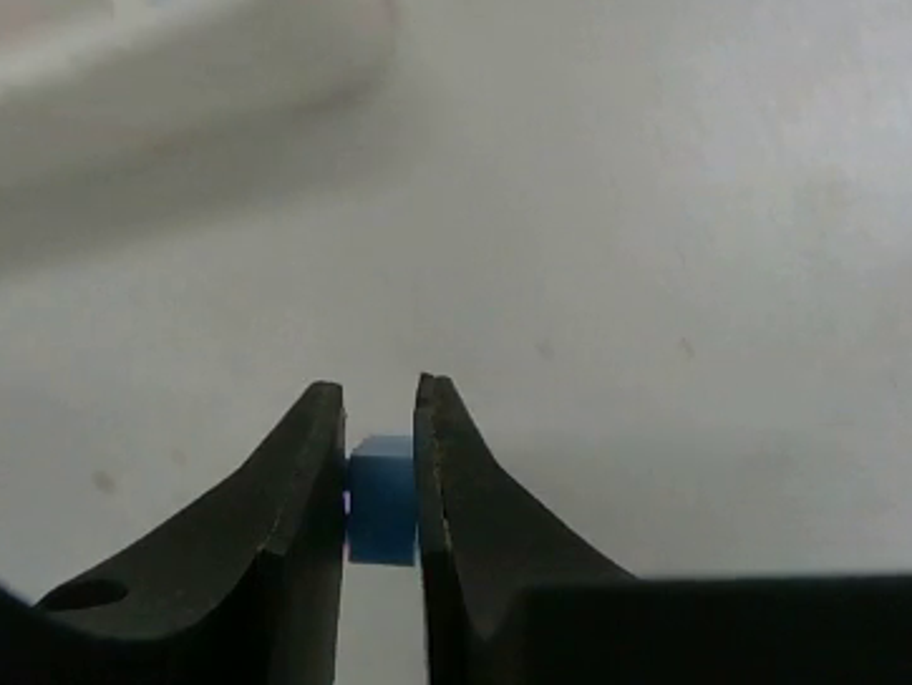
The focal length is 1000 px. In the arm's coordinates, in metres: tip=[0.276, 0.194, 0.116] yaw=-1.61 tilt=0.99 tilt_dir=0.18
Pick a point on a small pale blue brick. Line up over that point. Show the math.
Small pale blue brick: pixel (381, 499)
Spot straight below the gripper: (525, 384)
Offset right in the picture ≈ 0.004 m
Offset up in the picture ≈ -0.012 m
Picture right, in the arm's axes = (cos(yaw), sin(yaw)) = (cos(-1.61), sin(-1.61)) = (-0.039, -0.999)
Picture up, in the arm's axes = (-sin(yaw), cos(yaw)) = (0.999, -0.039)
Move = offset right × picture right + offset up × picture up = 0.004 × (-0.039, -0.999) + (-0.012) × (0.999, -0.039) = (-0.012, -0.004) m
Target = tip + move = (0.276, 0.194) + (-0.012, -0.004) = (0.264, 0.190) m
Length of the move = √((-0.012)² + (-0.004)²) = 0.013 m
Lined up before the move (within 0.02 m)? 0.013 < 0.02, so yes
